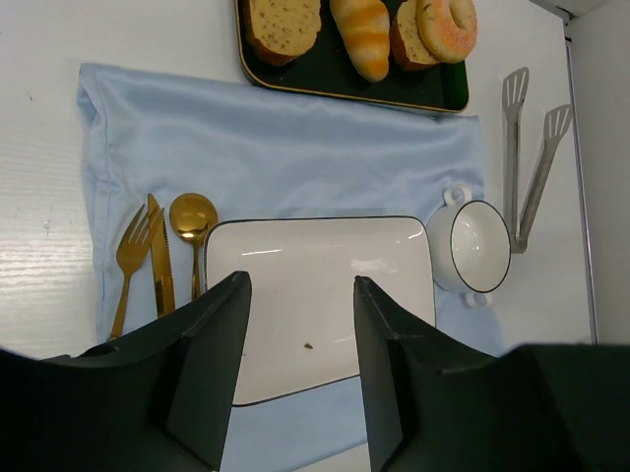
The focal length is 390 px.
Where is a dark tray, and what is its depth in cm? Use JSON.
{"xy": [325, 71], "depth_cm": 41.1}
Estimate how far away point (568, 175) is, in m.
0.653
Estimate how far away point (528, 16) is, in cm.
63.2
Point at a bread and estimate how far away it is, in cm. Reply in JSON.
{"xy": [283, 27], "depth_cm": 36.4}
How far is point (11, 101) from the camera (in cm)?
27.5
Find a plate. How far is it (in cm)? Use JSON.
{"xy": [302, 265], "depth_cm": 36.8}
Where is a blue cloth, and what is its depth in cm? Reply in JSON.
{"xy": [270, 154], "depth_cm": 36.9}
